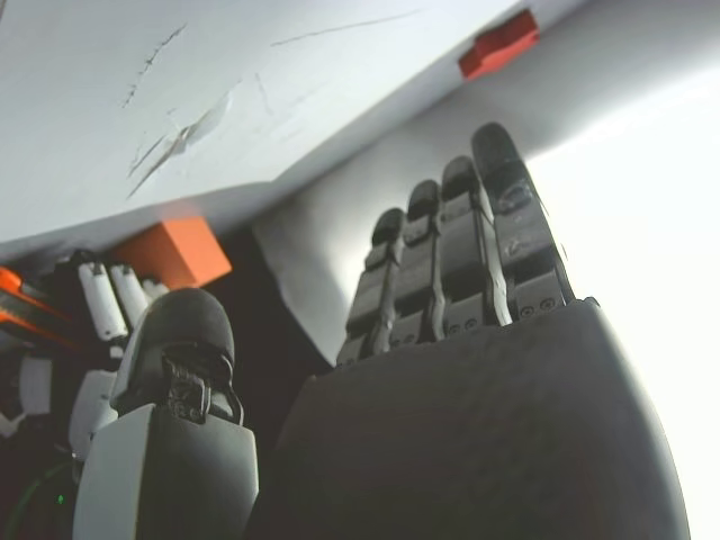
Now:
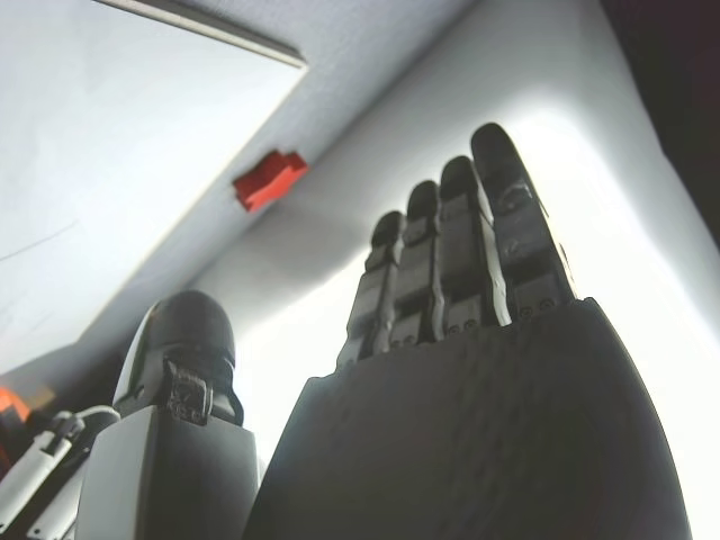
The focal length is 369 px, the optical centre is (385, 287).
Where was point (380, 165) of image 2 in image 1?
[595, 61]
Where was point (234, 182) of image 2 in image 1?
[477, 39]
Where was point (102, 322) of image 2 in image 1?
[286, 173]
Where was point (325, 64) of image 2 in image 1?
out of view
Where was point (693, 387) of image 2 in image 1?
out of view
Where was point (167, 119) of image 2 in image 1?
out of view
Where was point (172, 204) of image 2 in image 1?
[451, 34]
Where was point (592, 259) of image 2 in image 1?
out of view
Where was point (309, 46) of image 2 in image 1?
out of view
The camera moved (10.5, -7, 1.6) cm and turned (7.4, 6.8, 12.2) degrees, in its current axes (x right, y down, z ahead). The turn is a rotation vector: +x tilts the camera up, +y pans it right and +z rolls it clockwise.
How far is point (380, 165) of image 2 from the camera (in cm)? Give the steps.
Match in image 1: (595, 61)
Lens distortion: small
Without the rotation = (595, 61) rotated by (-7.4, -6.8, -12.2) degrees = (488, 101)
Shift in x = 488 − 380 = 108 px
Pixels from centre = 488 − 385 = 103 px
Depth = (focal length × move right − pixels from centre × move ahead) / shift = (369 × 10.5 − 103 × 1.6) / 108 = (3874.5 − 164.8) / 108 = 3709.7 / 108 = 34.3 cm
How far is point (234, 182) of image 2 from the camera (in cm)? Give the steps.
Match in image 1: (477, 39)
Lens distortion: small
Without the rotation = (477, 39) rotated by (-7.4, -6.8, -12.2) degrees = (382, 98)
Shift in x = 382 − 234 = 148 px
Pixels from centre = 382 − 385 = -3 px
Depth = (focal length × move right − pixels from centre × move ahead) / shift = (369 × 10.5 − (-3) × 1.6) / 148 = (3874.5 − (-4.8)) / 148 = 3879.3 / 148 = 26.2 cm
